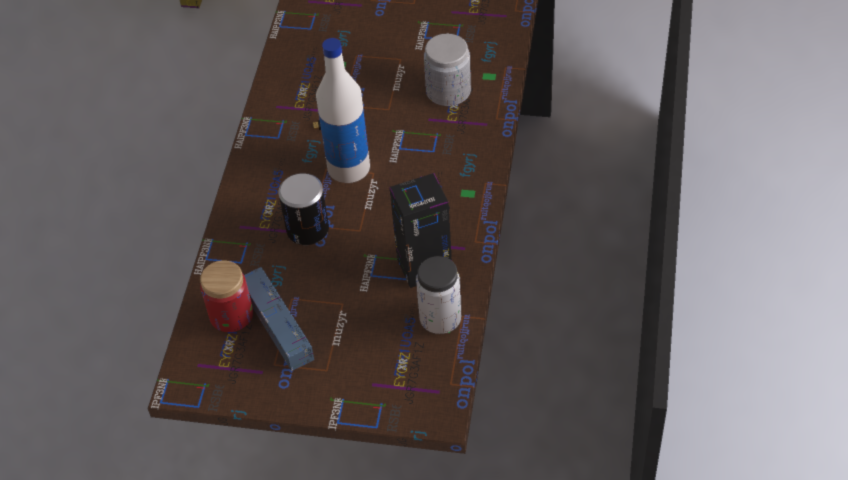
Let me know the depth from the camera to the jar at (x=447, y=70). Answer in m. It's about 2.51 metres away.
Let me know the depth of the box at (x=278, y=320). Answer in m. It's about 2.26 metres away.
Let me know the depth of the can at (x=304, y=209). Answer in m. It's about 2.32 metres away.
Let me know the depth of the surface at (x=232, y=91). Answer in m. It's about 3.56 metres away.
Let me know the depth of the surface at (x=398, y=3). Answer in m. It's about 2.76 metres away.
